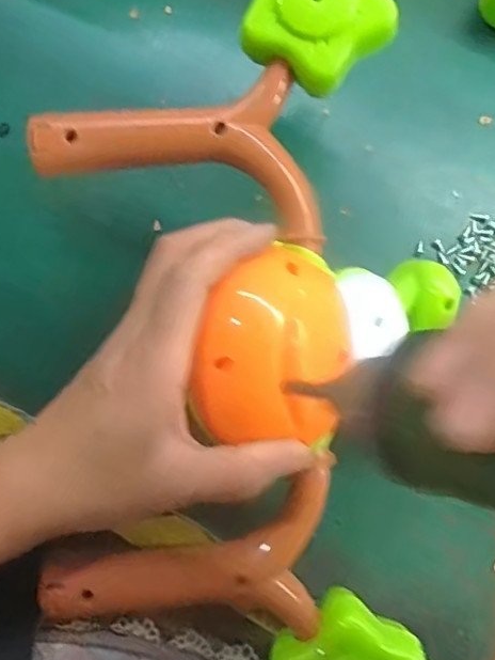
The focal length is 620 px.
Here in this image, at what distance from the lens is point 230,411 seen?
10.06 inches

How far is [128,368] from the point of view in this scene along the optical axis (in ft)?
0.81

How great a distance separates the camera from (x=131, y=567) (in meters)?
0.29

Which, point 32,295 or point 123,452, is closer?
point 123,452

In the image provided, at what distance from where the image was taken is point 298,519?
11.46 inches

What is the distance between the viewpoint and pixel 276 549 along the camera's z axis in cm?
29.0

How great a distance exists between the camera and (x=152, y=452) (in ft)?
0.81

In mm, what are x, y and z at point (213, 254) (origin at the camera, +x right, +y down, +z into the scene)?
(-14, -31, 249)

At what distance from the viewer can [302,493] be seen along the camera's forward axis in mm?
291

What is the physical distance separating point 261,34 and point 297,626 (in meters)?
0.27

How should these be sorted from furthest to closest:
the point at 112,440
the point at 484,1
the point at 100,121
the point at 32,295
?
the point at 32,295 > the point at 484,1 > the point at 100,121 > the point at 112,440

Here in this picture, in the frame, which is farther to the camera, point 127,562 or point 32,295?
point 32,295

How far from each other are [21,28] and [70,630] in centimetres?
36.6

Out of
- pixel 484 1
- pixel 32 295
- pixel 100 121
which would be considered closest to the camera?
pixel 100 121

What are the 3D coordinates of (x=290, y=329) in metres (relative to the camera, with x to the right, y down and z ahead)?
(0.017, -0.001, 0.246)

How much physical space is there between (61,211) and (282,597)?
332 mm

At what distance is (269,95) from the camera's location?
0.28 meters

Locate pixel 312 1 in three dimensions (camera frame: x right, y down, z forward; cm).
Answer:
(2.8, -14.1, 25.8)

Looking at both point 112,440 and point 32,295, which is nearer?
point 112,440

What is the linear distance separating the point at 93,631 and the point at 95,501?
91 mm

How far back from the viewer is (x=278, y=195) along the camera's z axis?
0.28 metres

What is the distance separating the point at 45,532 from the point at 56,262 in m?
0.29

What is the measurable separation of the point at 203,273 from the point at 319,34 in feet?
0.38
